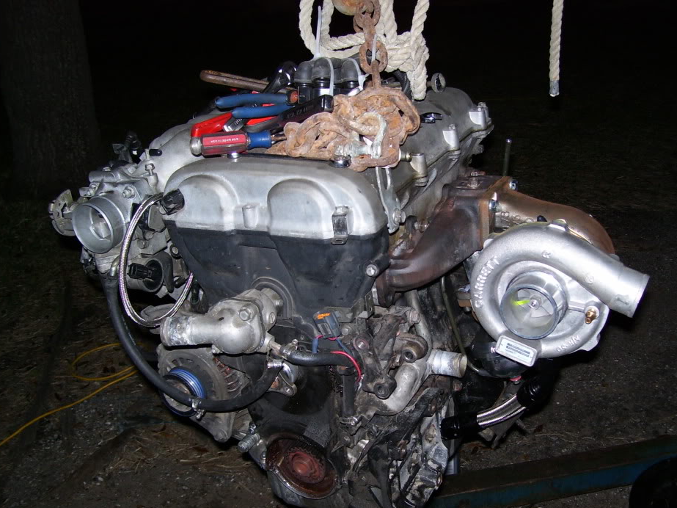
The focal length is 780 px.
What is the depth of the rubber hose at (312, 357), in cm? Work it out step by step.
Opposite edges: (273, 353), (351, 364)
Real span ≈ 9.3 cm
Span in the image = √((351 − 273)² + (364 − 353)²) = 79 px
Depth = focal length × real span ÷ span in the image = 780 × 9.3 ÷ 79 = 91.8 cm
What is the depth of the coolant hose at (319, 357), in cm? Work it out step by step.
Opposite edges: (279, 353), (351, 364)
Real span ≈ 8.6 cm
Span in the image = √((351 − 279)² + (364 − 353)²) = 73 px
Depth = focal length × real span ÷ span in the image = 780 × 8.6 ÷ 73 = 91.9 cm
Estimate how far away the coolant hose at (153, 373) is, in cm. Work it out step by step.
Opposite edges: (102, 283), (276, 378)
Real span ≈ 24.2 cm
Span in the image = √((276 − 102)² + (378 − 283)²) = 198 px
Depth = focal length × real span ÷ span in the image = 780 × 24.2 ÷ 198 = 95.3 cm
